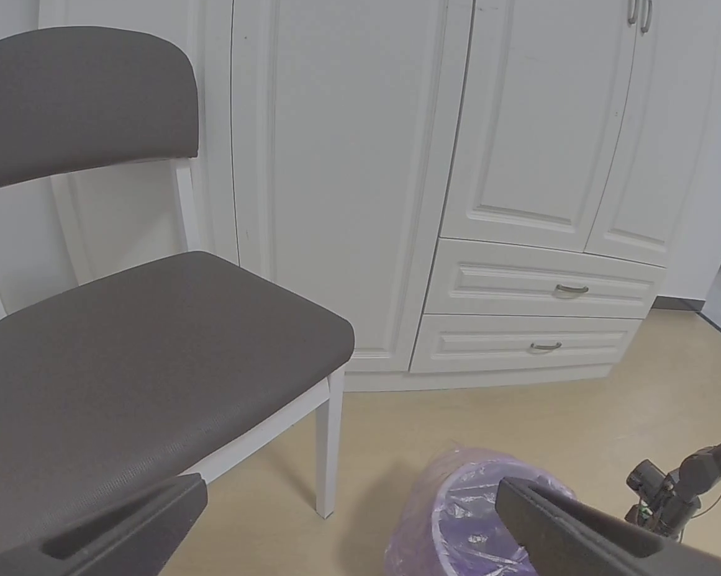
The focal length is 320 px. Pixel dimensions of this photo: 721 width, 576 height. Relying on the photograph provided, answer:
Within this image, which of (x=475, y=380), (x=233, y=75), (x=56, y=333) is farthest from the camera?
(x=475, y=380)

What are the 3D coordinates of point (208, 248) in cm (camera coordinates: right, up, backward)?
(-29.9, 8.3, -60.2)

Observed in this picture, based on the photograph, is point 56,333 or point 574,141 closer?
point 56,333

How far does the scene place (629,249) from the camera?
724 millimetres

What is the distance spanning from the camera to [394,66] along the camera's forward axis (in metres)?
0.497

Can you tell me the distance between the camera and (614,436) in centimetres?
73.7

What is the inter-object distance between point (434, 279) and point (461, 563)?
0.534 metres

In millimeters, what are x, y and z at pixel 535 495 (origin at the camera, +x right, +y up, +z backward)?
(48, -55, -69)

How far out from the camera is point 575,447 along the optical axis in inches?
27.68

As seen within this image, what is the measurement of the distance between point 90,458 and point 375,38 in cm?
65.5

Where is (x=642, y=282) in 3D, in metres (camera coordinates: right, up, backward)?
(0.841, 0.040, -0.780)

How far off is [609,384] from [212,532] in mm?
1282

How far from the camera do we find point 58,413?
18.8 cm

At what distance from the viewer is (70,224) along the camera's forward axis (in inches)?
20.37

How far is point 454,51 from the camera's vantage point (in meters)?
0.492

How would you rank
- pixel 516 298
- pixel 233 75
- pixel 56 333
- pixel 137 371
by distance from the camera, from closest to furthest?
pixel 137 371 → pixel 56 333 → pixel 233 75 → pixel 516 298

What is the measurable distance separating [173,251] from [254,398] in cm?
47.7

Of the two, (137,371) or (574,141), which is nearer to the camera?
(137,371)

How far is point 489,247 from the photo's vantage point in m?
0.675

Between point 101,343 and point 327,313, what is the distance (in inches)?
9.95

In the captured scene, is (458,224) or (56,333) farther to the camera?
(458,224)

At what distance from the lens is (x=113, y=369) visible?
0.245 m

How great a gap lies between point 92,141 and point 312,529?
0.732 meters
